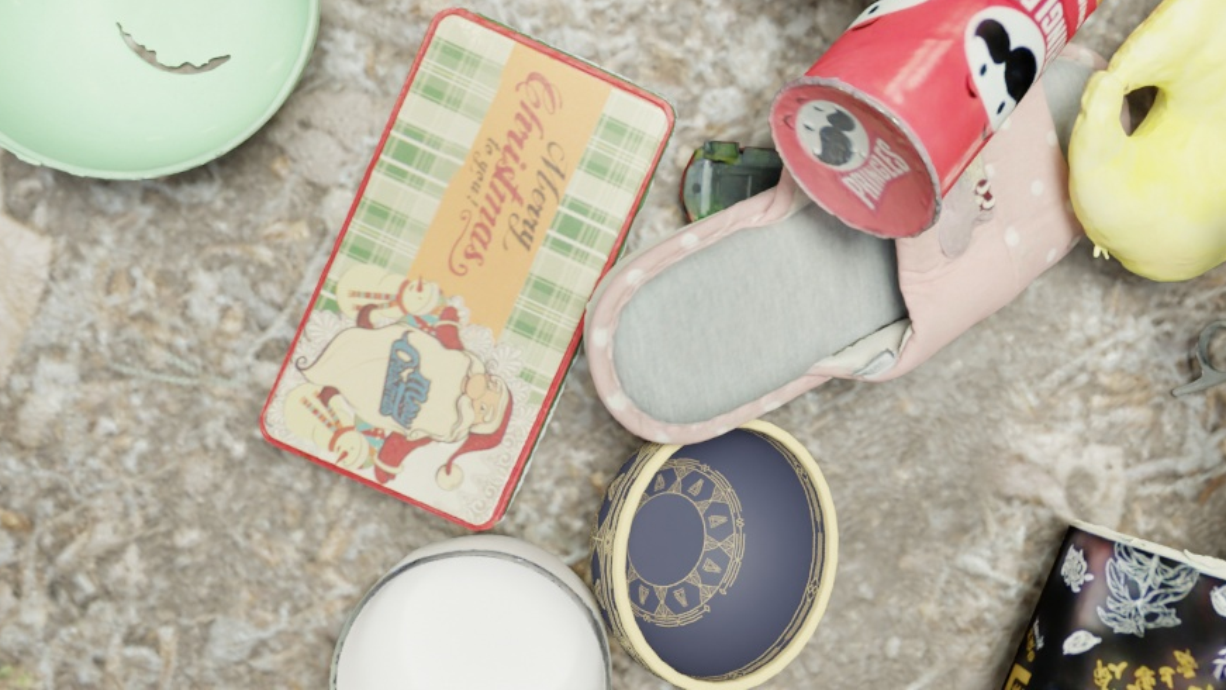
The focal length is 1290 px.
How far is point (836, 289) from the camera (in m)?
0.512
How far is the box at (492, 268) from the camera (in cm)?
56.2
